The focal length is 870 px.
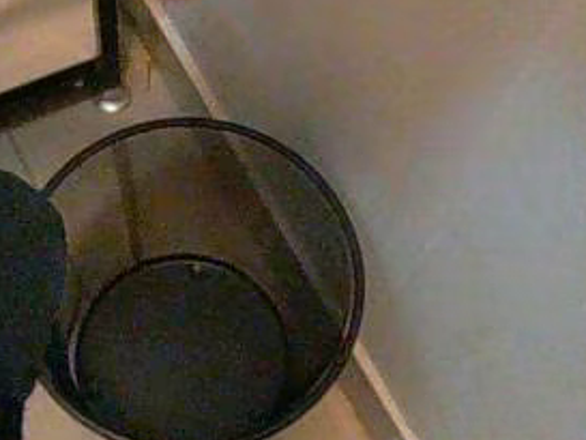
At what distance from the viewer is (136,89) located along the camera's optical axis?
874 mm

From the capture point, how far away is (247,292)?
817mm

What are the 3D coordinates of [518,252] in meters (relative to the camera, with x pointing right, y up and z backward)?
(0.128, -0.018, -0.499)

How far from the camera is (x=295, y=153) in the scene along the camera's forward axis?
0.717 meters

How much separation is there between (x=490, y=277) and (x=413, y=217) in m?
0.086

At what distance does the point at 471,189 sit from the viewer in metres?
0.516

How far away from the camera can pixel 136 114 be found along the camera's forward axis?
34.24 inches

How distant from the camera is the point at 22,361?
8.4cm

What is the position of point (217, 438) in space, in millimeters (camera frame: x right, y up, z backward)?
(-66, -191, -780)

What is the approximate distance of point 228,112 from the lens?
81.9cm

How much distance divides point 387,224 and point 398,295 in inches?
2.91

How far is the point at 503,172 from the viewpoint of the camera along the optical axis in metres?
0.475

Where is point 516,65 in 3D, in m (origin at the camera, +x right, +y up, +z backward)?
(0.109, 0.076, -0.420)

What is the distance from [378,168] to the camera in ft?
2.051
